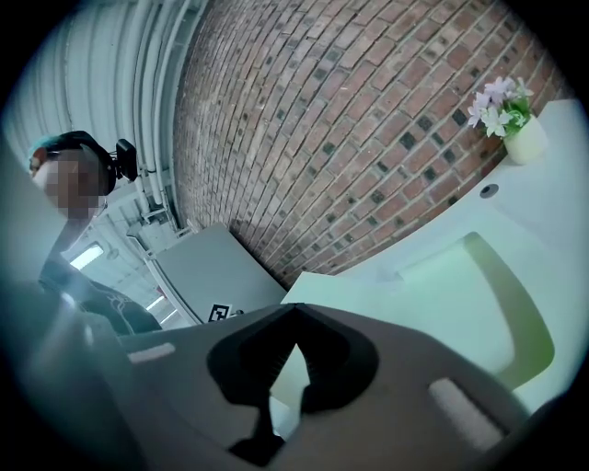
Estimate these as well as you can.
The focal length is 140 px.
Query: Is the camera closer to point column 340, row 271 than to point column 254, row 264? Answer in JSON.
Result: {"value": true}
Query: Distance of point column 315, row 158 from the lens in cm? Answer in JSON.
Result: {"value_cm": 46.7}
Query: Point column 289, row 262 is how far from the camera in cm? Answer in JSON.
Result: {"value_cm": 85.1}
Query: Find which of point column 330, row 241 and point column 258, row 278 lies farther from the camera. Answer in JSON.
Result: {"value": "point column 258, row 278"}
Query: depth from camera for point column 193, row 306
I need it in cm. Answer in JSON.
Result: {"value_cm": 57.9}
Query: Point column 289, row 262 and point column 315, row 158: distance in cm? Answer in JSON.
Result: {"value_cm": 60.2}
